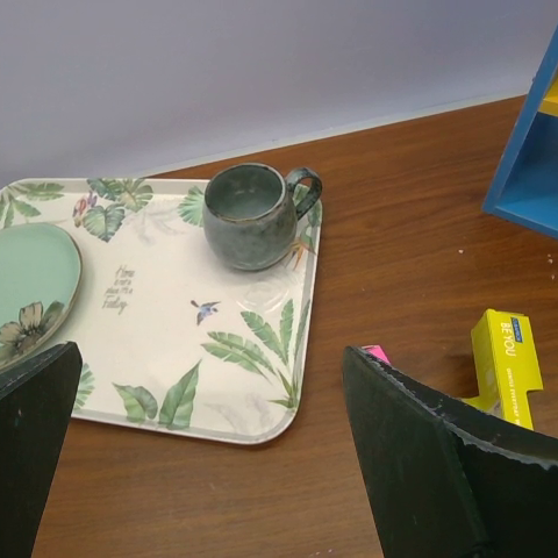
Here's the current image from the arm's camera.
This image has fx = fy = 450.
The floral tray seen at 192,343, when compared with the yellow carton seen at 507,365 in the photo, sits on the left.
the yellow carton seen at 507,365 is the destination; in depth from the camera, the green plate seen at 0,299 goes closer
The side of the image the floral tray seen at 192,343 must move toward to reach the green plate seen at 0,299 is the left.
